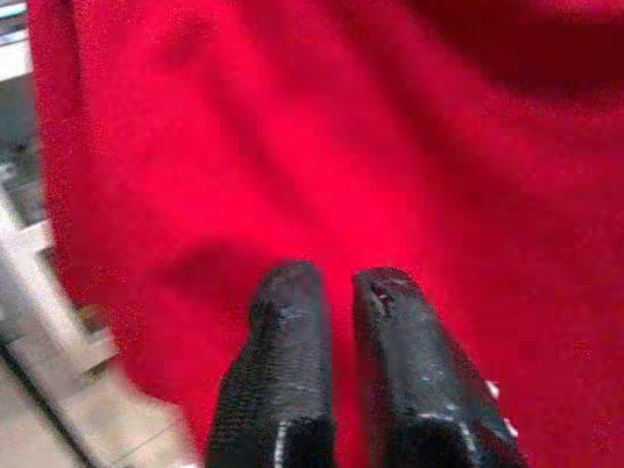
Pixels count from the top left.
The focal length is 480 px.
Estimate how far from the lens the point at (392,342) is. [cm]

6.8 cm, roughly.

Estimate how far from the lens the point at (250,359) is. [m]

The depth is 0.065 m.

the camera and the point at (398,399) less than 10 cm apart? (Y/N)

Y

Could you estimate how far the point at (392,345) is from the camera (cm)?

That's 6.7 cm.

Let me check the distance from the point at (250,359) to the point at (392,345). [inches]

Just about 0.8 in.

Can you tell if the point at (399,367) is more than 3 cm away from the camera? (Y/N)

Y

